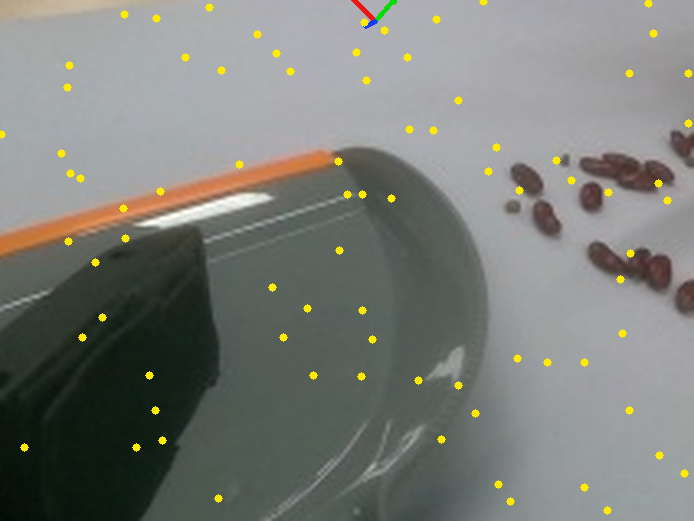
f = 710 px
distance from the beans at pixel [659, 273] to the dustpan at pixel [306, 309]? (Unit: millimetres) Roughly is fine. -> ~117 millimetres
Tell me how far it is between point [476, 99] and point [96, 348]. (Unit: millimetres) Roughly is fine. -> Around 271 millimetres, point to point.
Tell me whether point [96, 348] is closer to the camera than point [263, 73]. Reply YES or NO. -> YES.
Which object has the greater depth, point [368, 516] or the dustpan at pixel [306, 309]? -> The dustpan at pixel [306, 309] lies farther out.
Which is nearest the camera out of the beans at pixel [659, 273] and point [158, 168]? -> Looks like the beans at pixel [659, 273].
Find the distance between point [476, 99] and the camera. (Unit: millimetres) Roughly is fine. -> Depth: 317 millimetres.
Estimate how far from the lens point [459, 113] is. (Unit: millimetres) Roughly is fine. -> About 306 millimetres.
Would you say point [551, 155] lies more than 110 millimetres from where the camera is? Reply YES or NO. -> YES.
